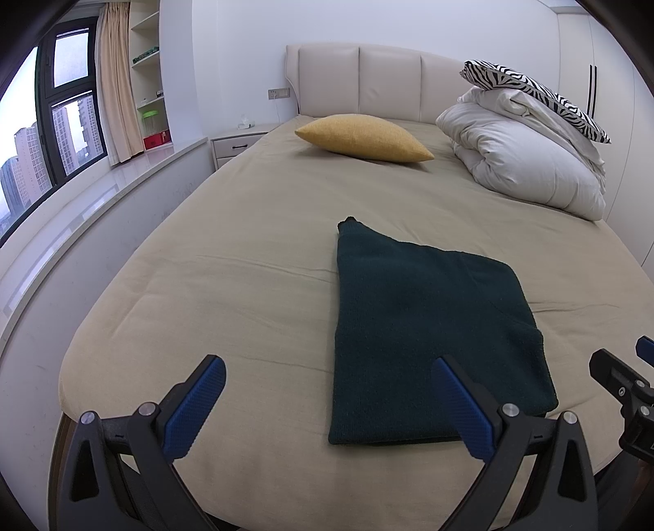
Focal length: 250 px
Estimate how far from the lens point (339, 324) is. 27.7 cm
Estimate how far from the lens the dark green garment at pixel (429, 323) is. 27.5 cm
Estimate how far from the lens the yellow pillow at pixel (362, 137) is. 65.4 cm
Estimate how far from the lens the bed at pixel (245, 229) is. 42.3 cm
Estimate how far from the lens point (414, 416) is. 19.8 cm
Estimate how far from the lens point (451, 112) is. 69.8 cm
